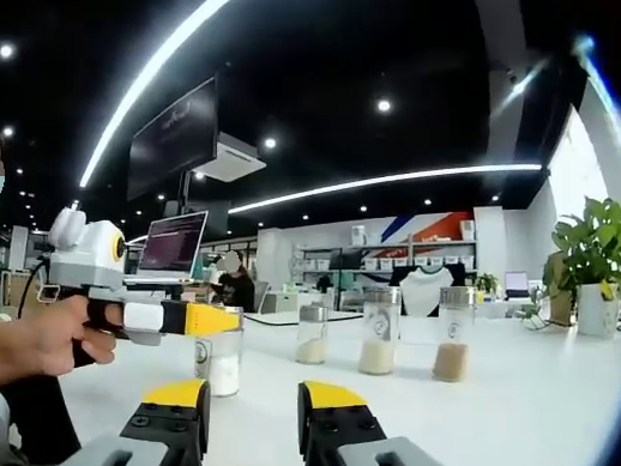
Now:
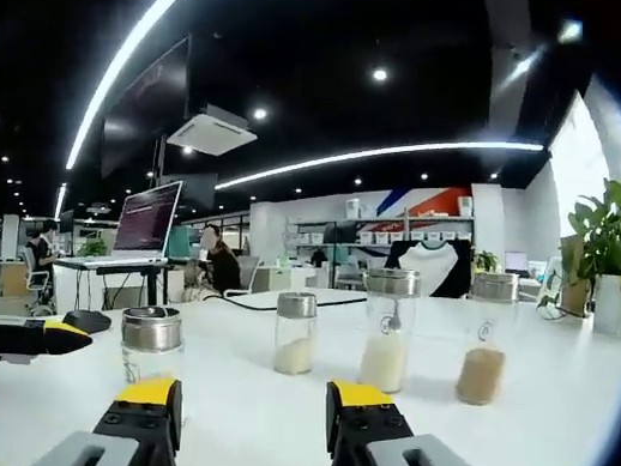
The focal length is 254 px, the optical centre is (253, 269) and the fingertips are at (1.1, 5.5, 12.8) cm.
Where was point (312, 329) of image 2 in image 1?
[324, 332]
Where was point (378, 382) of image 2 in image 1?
[372, 367]
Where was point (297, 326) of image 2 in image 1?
[313, 329]
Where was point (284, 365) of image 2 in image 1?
[303, 357]
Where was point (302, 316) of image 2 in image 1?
[318, 321]
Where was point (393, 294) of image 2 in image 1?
[382, 303]
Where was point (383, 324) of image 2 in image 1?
[376, 326]
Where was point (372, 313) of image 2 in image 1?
[369, 317]
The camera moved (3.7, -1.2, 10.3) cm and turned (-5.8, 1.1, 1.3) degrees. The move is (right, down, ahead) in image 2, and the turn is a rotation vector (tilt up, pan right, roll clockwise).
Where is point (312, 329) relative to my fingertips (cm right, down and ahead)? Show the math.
Same point in image 1: (324, 332)
Lens distortion: small
Without the rotation = (324, 332) rotated by (5.8, -1.1, -1.3) degrees = (319, 304)
Shift in y = 304 - 329 = -25 px
Pixels from centre = 304 - 269 = 35 px
Depth = (focal length * move down - pixels from centre * move ahead) / shift = (254 * (-1.2) - 35 * 10.3) / (-25) = (-304.8 - 360.5) / (-25) = -665.3 / (-25) = 26.6 cm
Right of the camera ≈ 6.4 cm
Down from the camera ≈ 6.5 cm
From the fingertips = (right, down, depth) - fingertips = (6.4, 6.5, 26.6) - (1.1, 5.5, 12.8) = (5.3, 1.0, 13.8) cm
Between the fingers? no
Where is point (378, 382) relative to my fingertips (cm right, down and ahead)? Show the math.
Same point in image 1: (372, 367)
Lens distortion: noticeable, but triangulation still works here
Without the rotation = (372, 367) rotated by (5.8, -1.1, -1.3) degrees = (364, 335)
Shift in y = 335 - 382 = -47 px
Pixels from centre = 335 - 269 = 66 px
Depth = (focal length * move down - pixels from centre * move ahead) / shift = (254 * (-1.2) - 66 * 10.3) / (-47) = (-304.8 - 679.8) / (-47) = -984.6 / (-47) = 20.9 cm
Right of the camera ≈ 12.1 cm
Down from the camera ≈ 11.1 cm
From the fingertips = (right, down, depth) - fingertips = (12.1, 11.1, 20.9) - (1.1, 5.5, 12.8) = (11.0, 5.6, 8.1) cm
Between the fingers? no
